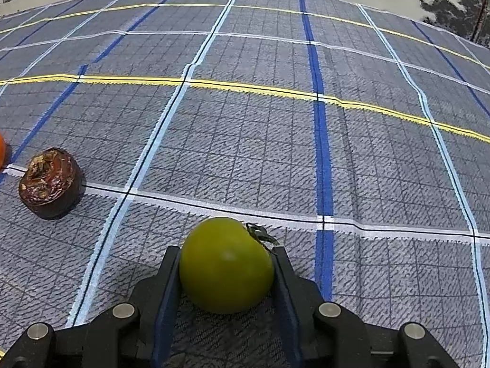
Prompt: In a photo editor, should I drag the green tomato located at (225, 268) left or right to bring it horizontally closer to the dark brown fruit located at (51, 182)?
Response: left

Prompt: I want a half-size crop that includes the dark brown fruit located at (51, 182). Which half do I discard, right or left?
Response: right

